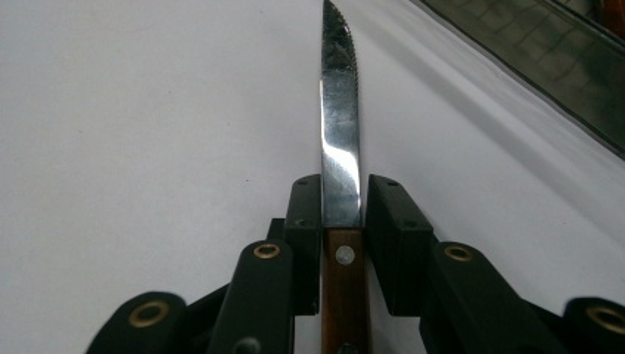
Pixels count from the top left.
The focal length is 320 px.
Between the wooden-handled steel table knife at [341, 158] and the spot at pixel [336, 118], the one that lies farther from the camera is the spot at pixel [336, 118].
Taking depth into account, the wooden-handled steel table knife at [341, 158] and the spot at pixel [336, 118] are 1.0 inches apart.
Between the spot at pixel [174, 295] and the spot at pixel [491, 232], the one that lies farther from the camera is the spot at pixel [491, 232].
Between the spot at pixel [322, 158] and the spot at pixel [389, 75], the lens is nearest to the spot at pixel [322, 158].
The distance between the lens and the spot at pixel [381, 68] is 5.3 inches.
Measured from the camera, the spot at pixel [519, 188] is 4.6 inches away.
